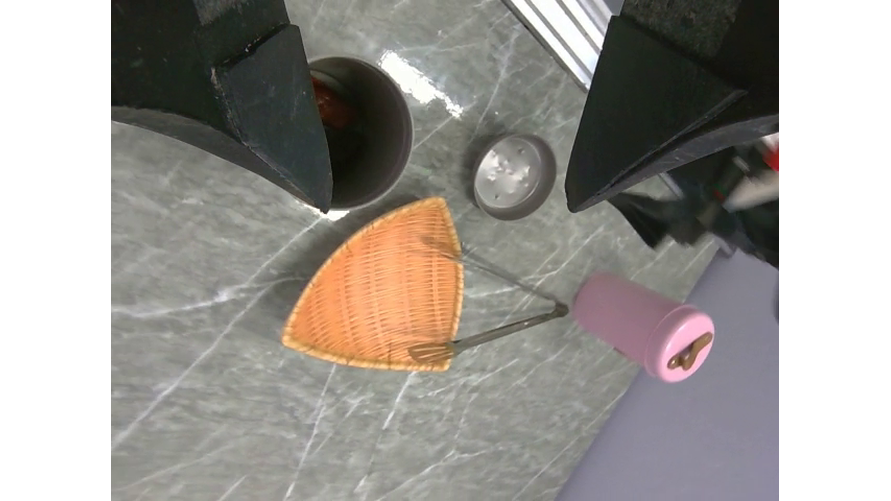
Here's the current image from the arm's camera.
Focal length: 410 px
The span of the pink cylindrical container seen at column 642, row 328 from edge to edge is 4.0 inches.
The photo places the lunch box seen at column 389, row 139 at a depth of 13.3 inches.
